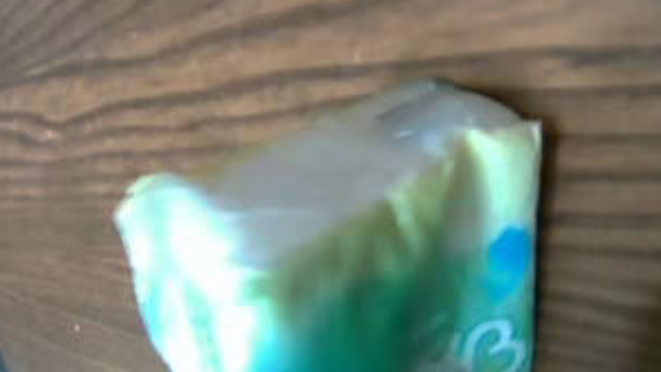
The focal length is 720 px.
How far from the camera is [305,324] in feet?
0.26

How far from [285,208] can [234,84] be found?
0.205 ft

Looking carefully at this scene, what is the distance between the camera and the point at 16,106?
22.7cm

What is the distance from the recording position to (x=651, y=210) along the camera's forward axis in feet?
0.28

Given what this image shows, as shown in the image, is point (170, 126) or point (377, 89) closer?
point (377, 89)

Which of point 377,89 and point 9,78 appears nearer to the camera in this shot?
point 377,89

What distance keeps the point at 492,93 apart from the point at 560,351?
41mm

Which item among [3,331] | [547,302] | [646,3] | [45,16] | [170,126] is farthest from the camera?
[3,331]

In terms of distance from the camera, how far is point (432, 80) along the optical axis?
0.10 m

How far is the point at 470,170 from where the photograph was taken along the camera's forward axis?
0.301 ft

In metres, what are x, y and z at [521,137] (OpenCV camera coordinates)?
(0.025, -0.006, 0.091)

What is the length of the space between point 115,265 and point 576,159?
0.530 feet

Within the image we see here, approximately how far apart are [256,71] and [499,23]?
5.5 centimetres

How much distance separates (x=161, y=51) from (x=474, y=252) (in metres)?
0.09

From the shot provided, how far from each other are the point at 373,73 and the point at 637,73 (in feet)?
0.14

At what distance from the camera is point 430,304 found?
0.09 m

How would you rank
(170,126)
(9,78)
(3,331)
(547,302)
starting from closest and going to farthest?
(547,302) → (170,126) → (9,78) → (3,331)

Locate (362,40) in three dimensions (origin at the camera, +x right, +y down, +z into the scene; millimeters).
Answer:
(5, -22, 113)

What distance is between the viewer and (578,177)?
0.305 feet

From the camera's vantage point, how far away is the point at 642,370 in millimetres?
96

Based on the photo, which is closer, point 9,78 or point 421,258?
point 421,258

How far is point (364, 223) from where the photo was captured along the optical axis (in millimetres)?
83

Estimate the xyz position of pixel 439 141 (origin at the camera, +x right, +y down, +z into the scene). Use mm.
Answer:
(14, -6, 92)
